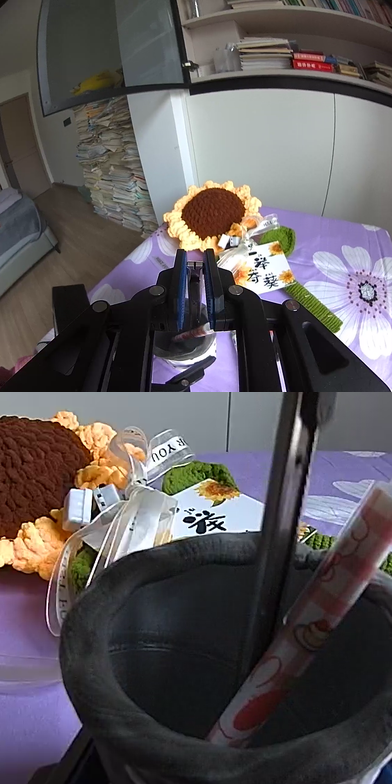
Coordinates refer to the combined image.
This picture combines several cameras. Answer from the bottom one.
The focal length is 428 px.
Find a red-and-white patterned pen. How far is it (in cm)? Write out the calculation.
Location: (330, 594)
Opposite edges: (305, 586), (346, 614)
Apparent span = sqrt((346 - 305)^2 + (614 - 586)^2) = 50 px
Actual span ≈ 1.0 cm
Distance from the camera = focal length * actual span / apparent span = 428 * 1.0 / 50 = 8.6 cm
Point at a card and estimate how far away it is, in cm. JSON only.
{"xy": [215, 517], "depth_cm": 25.3}
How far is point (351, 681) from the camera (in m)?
0.097
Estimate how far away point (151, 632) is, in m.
0.099
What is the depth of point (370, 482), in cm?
41.6
